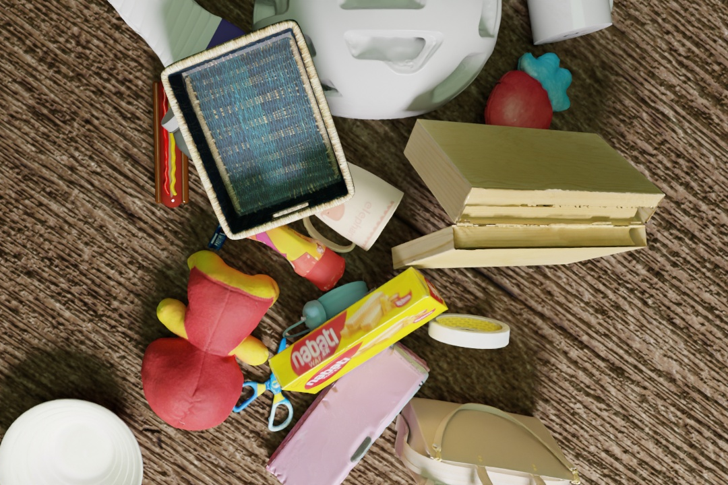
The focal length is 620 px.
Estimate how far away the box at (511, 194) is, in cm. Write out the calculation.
Edge pixels: (431, 194), (664, 194)
Physical span ≈ 25.2 cm
Span in the image = 664 − 431 = 233 px
Depth = focal length × physical span / span in the image = 620 × 25.2 / 233 = 67.1 cm
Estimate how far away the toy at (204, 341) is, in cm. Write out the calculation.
Edge pixels: (240, 271), (173, 426)
Physical span ≈ 20.4 cm
Span in the image = √((240 − 173)² + (426 − 271)²) = 169 px
Depth = focal length × physical span / span in the image = 620 × 20.4 / 169 = 74.8 cm
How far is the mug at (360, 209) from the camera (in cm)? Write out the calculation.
Edge pixels: (375, 174), (327, 247)
Physical span ≈ 10.3 cm
Span in the image = √((375 − 327)² + (247 − 174)²) = 87 px
Depth = focal length × physical span / span in the image = 620 × 10.3 / 87 = 73.4 cm
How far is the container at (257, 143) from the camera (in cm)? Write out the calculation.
Edge pixels: (226, 42), (293, 221)
Physical span ≈ 19.8 cm
Span in the image = √((293 − 226)² + (221 − 42)²) = 191 px
Depth = focal length × physical span / span in the image = 620 × 19.8 / 191 = 64.3 cm
